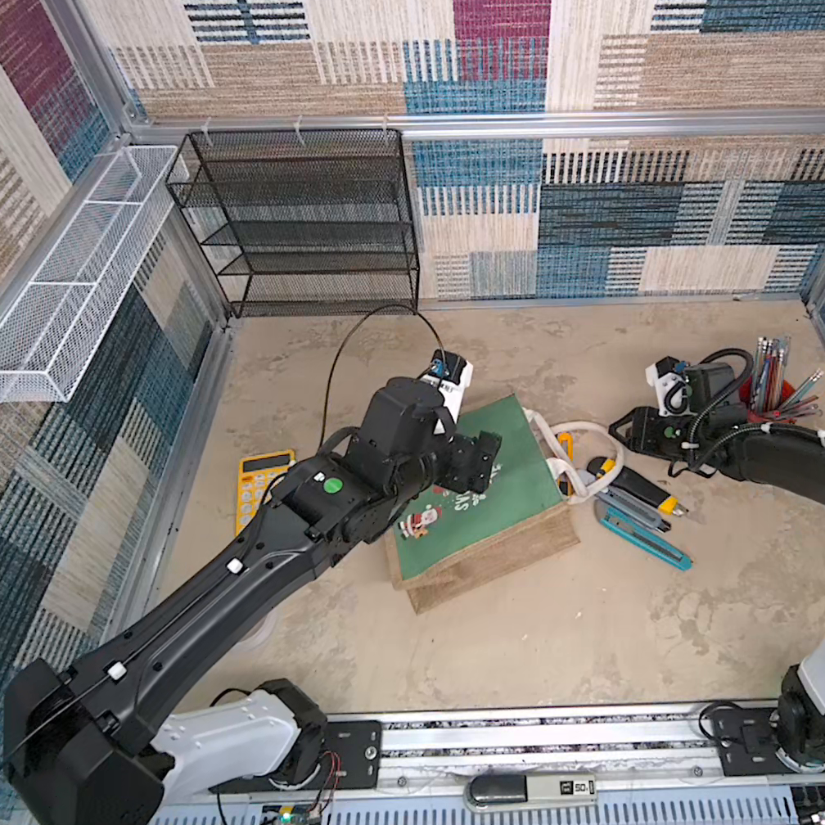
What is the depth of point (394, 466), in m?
0.56
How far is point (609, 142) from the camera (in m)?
1.01
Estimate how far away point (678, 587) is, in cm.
88.2
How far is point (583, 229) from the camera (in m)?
1.15
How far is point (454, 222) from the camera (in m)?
1.13
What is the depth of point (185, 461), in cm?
105.3
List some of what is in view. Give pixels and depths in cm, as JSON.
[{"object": "black wire mesh shelf", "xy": [286, 221], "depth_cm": 111.4}, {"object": "white wire mesh tray", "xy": [140, 183], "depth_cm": 93.7}]
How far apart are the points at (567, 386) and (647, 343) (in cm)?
19.0
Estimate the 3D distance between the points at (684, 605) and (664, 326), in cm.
52.7
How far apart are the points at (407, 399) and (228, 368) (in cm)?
73.0
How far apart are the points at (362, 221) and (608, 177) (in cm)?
44.6
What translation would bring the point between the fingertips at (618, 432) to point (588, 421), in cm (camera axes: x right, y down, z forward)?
-3.6, -1.2, 7.0
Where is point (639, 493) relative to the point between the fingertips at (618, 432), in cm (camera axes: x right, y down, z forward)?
2.8, 9.1, -2.3
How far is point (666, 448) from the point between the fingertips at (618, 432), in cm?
11.9
